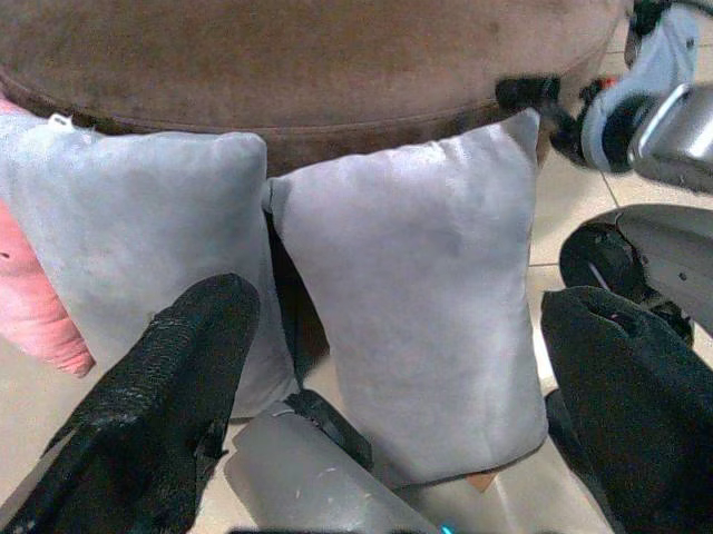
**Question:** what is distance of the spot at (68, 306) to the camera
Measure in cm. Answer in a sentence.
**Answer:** The spot at (68, 306) lies at roughly 43.0 cm from the camera.

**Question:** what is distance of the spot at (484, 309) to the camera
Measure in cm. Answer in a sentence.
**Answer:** The spot at (484, 309) lies at roughly 43.9 cm from the camera.

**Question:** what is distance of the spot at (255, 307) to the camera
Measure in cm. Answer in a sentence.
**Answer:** The spot at (255, 307) lies at roughly 10.4 cm from the camera.

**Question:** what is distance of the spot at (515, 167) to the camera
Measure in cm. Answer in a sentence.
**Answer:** The spot at (515, 167) lies at roughly 38.8 cm from the camera.

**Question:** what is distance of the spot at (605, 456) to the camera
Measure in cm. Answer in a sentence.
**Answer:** The spot at (605, 456) lies at roughly 8.0 cm from the camera.

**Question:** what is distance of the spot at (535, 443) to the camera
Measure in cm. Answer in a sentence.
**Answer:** The spot at (535, 443) lies at roughly 56.8 cm from the camera.

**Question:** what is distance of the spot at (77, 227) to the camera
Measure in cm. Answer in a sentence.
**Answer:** Measured from the camera, the spot at (77, 227) is 36.2 cm away.

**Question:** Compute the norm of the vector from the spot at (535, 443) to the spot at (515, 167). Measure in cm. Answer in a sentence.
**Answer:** The spot at (535, 443) and the spot at (515, 167) are 36.6 cm apart.

